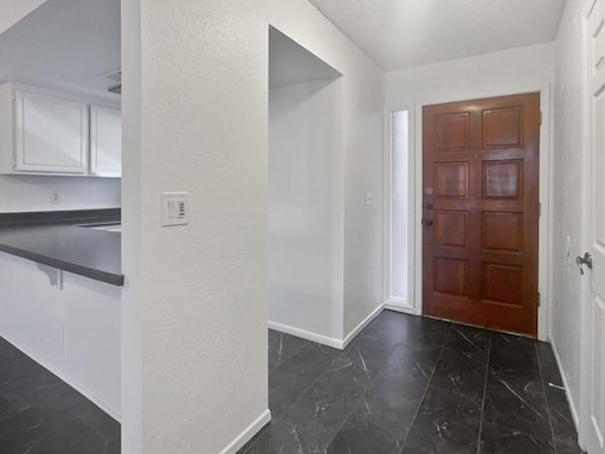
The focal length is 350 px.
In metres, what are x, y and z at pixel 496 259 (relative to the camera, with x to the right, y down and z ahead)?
(1.64, 0.27, 3.13)

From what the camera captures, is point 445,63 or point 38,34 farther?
point 445,63

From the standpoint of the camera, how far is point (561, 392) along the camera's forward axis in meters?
2.16

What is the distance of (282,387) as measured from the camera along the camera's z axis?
215cm

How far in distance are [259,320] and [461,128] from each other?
8.31 ft

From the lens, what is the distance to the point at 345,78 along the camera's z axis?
264cm

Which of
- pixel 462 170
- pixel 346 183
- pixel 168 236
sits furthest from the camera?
pixel 462 170

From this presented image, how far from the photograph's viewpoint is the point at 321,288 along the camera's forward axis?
281cm

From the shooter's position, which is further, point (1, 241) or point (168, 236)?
point (1, 241)

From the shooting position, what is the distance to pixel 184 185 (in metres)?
1.29

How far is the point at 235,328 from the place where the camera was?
5.22 ft

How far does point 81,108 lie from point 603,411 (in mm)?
3988

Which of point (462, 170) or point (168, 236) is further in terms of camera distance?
point (462, 170)

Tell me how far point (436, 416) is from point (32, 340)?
8.61ft

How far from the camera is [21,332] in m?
2.42

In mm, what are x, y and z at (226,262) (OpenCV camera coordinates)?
(-341, 158, 1534)

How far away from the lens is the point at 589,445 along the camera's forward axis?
5.27 ft

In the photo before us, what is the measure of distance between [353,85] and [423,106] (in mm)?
910

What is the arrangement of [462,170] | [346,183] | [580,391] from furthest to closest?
[462,170] > [346,183] > [580,391]

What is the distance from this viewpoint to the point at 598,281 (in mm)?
1475

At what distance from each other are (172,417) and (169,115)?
112 centimetres

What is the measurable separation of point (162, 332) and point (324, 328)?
5.74 feet

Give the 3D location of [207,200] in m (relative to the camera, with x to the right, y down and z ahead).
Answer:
(-0.39, -0.11, 1.41)
